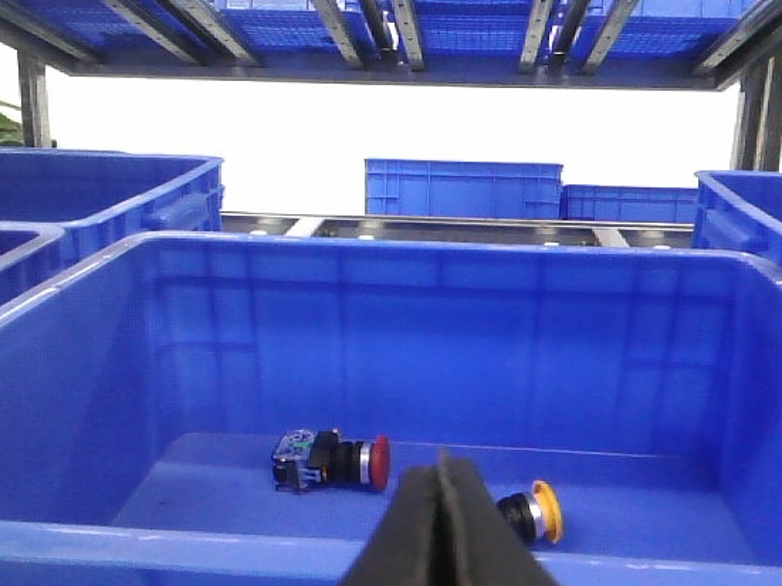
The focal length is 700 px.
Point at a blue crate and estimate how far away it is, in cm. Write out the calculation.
Location: (403, 188)
Endpoints: (367, 186), (560, 192)
Size in the image = √((560 − 367)² + (192 − 186)²) = 193 px
Actual size ≈ 42.0 cm
Depth = focal length × actual size / size in the image = 700 × 42.0 / 193 = 152.3 cm
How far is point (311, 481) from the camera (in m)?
0.479
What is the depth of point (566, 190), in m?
1.829
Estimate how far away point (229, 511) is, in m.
0.461
